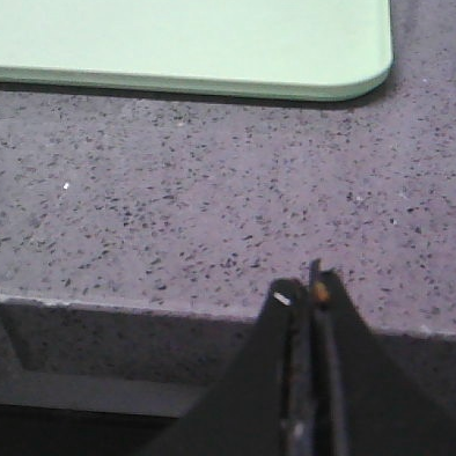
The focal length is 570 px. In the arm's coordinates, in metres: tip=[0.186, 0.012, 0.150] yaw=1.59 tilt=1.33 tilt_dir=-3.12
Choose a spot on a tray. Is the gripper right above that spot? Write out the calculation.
Tray: pixel (223, 13)
Spot straight below the gripper: (315, 446)
Offset right in the picture ≈ -0.051 m
Offset up in the picture ≈ 0.278 m
Picture right, in the arm's axes = (cos(yaw), sin(yaw)) = (cos(1.59), sin(1.59)) = (-0.019, 1.000)
Picture up, in the arm's axes = (-sin(yaw), cos(yaw)) = (-1.000, -0.019)
Move = offset right × picture right + offset up × picture up = -0.051 × (-0.019, 1.000) + 0.278 × (-1.000, -0.019) = (-0.277, -0.056) m
Goal = tip + move = (0.186, 0.012) + (-0.277, -0.056) = (-0.091, -0.044) m
Distance to move = √((-0.277)² + (-0.056)²) = 0.283 m
Lined up (within 0.02 m)? 0.283 ≥ 0.02, so no
